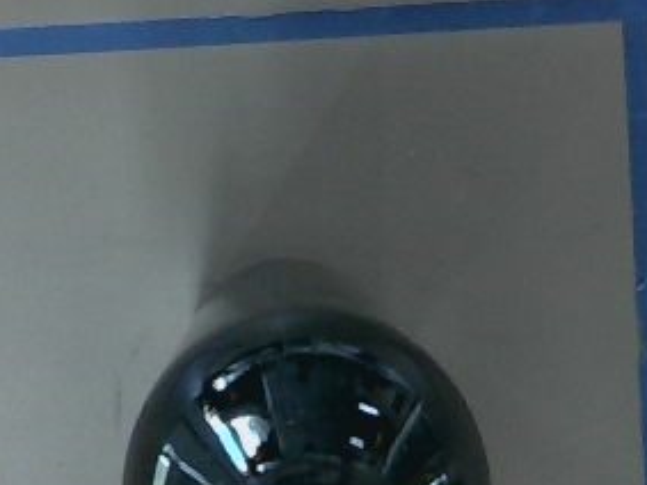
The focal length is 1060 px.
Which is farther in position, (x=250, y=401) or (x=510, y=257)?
(x=510, y=257)

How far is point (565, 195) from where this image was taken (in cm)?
36.1

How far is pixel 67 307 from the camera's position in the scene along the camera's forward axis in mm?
353

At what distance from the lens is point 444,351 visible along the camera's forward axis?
0.362 m

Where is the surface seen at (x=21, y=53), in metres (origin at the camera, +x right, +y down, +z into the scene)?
(-0.101, -0.063, 0.347)

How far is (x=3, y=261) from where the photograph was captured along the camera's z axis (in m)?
0.351

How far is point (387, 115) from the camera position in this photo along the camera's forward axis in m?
0.356

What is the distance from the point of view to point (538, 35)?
35.7 centimetres

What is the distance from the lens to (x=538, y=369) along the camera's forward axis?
36.4cm

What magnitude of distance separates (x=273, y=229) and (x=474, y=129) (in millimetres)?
76

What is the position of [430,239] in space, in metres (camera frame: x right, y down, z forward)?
(0.036, -0.001, 0.359)

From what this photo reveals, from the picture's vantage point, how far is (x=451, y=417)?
8.26 inches

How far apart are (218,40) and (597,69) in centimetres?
12.8

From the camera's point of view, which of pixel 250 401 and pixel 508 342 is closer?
pixel 250 401

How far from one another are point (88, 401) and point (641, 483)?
0.618 ft

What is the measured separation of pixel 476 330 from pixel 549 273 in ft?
0.102

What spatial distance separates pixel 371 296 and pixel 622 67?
11.4cm

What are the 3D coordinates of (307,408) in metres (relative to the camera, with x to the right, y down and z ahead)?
(-0.003, 0.030, 0.195)

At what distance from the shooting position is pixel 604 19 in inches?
14.09

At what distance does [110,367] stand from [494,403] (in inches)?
5.11
